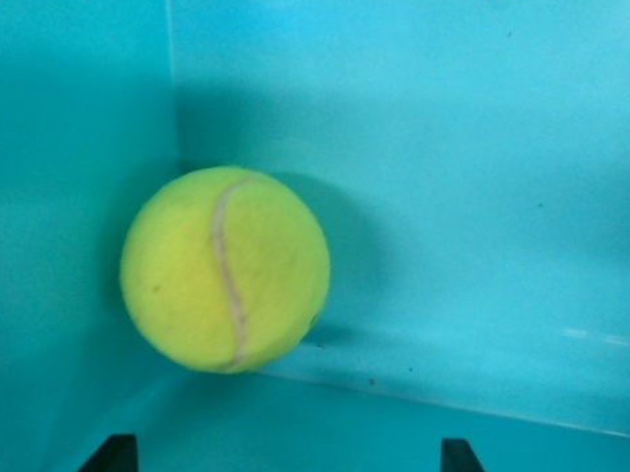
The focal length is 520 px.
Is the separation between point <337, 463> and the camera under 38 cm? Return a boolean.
True
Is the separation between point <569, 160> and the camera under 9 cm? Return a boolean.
False
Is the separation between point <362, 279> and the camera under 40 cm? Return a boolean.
True
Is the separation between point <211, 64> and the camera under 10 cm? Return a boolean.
False
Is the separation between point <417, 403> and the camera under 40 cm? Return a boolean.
True
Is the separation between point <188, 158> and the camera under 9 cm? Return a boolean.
False
